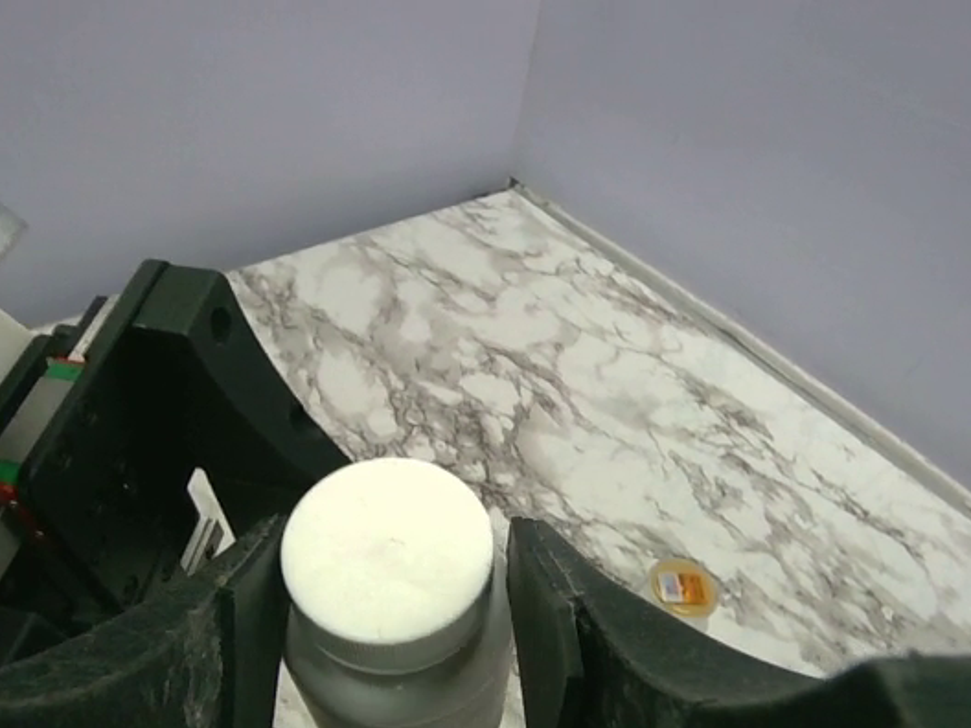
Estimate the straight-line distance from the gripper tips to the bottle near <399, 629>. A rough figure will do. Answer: 3 cm.
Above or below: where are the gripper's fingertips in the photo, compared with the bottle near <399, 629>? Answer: Above.
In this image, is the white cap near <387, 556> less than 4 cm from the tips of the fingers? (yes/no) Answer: Yes.
